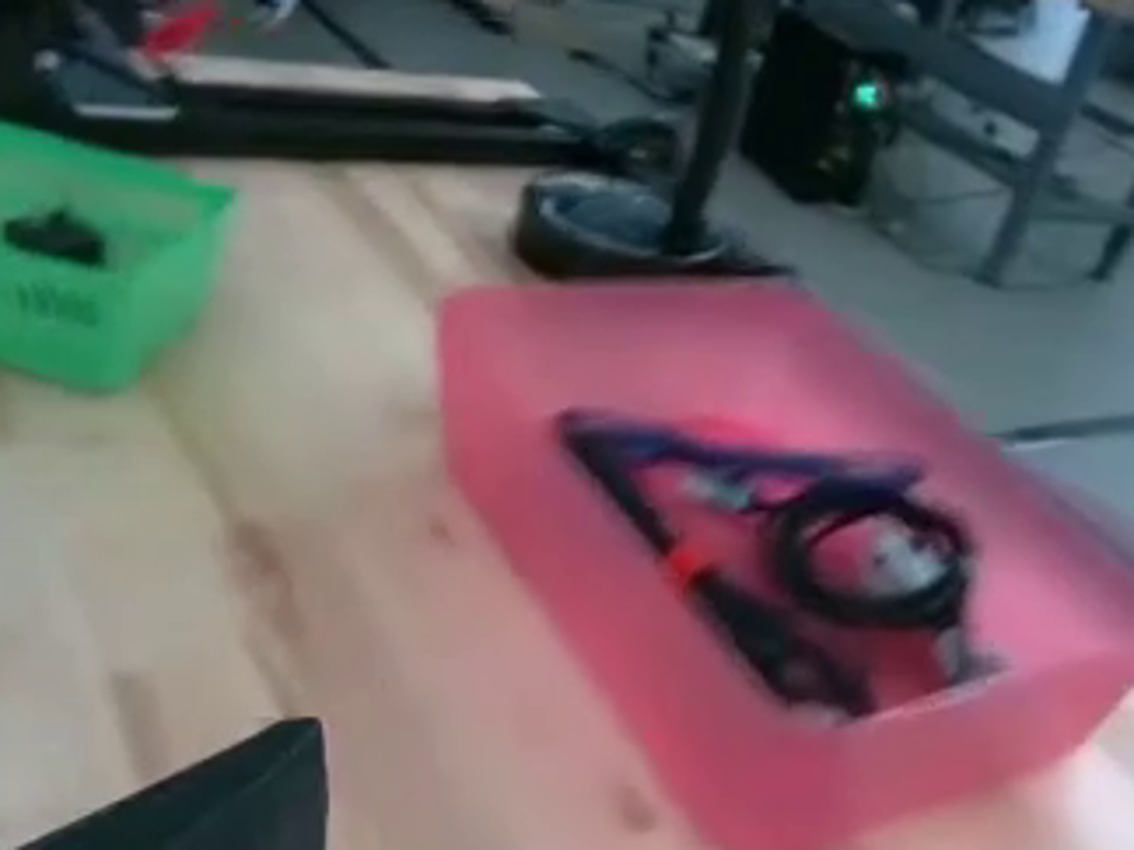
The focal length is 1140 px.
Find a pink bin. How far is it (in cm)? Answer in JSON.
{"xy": [666, 351], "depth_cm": 52.1}
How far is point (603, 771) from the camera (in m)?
0.363
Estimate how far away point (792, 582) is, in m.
0.443
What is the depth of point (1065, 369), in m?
3.097
